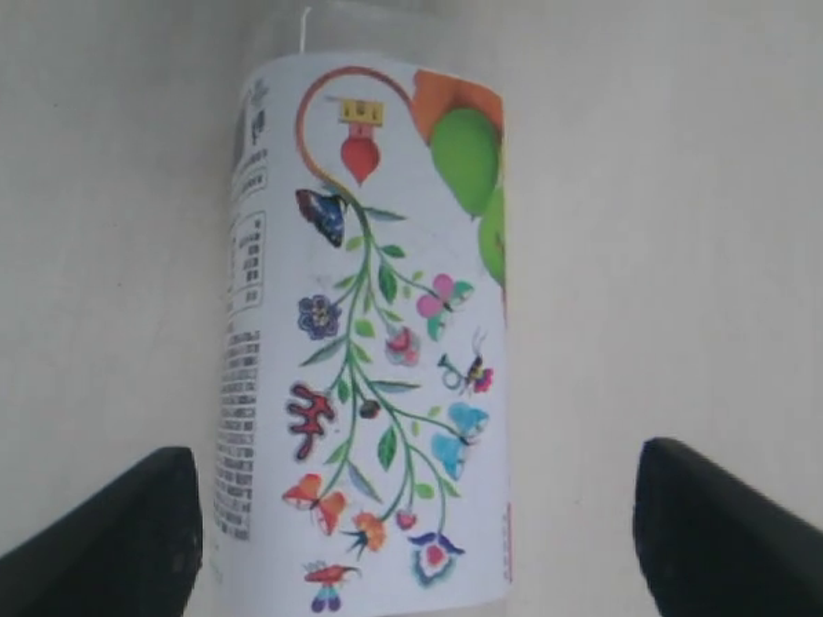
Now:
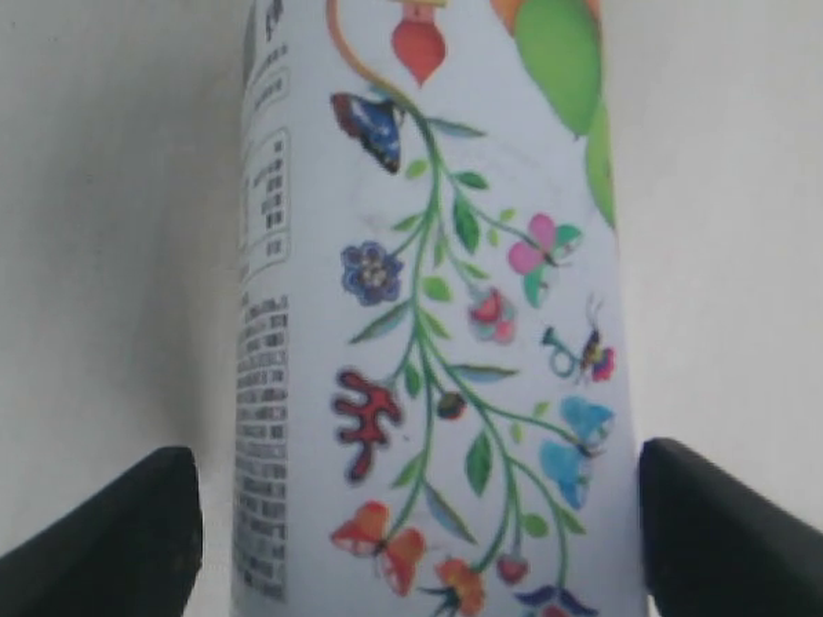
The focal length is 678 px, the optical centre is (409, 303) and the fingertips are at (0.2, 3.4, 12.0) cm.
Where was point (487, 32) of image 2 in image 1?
[410, 144]
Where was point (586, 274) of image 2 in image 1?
[474, 317]
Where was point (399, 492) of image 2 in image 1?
[330, 467]
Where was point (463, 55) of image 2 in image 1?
[392, 161]
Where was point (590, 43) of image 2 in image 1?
[489, 150]
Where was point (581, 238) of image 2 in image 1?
[472, 291]
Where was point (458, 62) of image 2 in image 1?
[388, 167]
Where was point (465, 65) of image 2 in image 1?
[393, 169]
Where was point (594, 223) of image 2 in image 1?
[484, 280]
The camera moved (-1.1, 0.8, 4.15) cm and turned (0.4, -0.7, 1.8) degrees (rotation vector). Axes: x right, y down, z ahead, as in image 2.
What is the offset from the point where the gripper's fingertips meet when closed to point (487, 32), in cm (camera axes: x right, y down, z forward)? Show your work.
In image 1: (410, 144)
Lens distortion: small
With the camera's turn undone = (410, 144) rotated by (-0.4, 0.7, -1.8) degrees = (413, 149)
Parallax in y = 149 - 32 = 117 px
Pixels from centre = 149 - 303 = -154 px
Depth = (focal length × move down - pixels from centre × move ahead) / parallax = (678 × 0.8 - (-154) × 4.15) / 117 = (542.4 - (-639.1)) / 117 = 1181.5 / 117 = 10.1 cm
Right of the camera = (x - centre x) × depth / focal length = (487 - 409) × 10.1 / 678 = 1.2 cm
Down from the camera = (y - centre y) × depth / focal length = (32 - 303) × 10.1 / 678 = -4.0 cm
From the fingertips = (right, down, depth) - fingertips = (1.2, -4.0, 10.1) - (0.2, 3.4, 12.0) = (1.0, -7.4, -1.9) cm
Between the fingers? no
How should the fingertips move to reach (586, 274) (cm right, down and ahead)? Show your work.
In image 1: (474, 317)
Lens distortion: small
With the camera's turn undone = (474, 317) rotated by (-0.4, 0.7, -1.8) degrees = (483, 320)
Parallax in x = 483 - 586 = -103 px
Pixels from centre = 483 - 409 = 74 px
Depth = (focal length × move right - pixels from centre × move ahead) / parallax = (678 × (-1.1) - 74 × 4.15) / (-103) = (-745.8 - 307.1) / (-103) = -1052.9 / (-103) = 10.2 cm
Right of the camera = (x - centre x) × depth / focal length = (586 - 409) × 10.2 / 678 = 2.7 cm
Down from the camera = (y - centre y) × depth / focal length = (274 - 303) × 10.2 / 678 = -0.4 cm
From the fingertips = (right, down, depth) - fingertips = (2.7, -0.4, 10.2) - (0.2, 3.4, 12.0) = (2.5, -3.8, -1.8) cm
Between the fingers? no
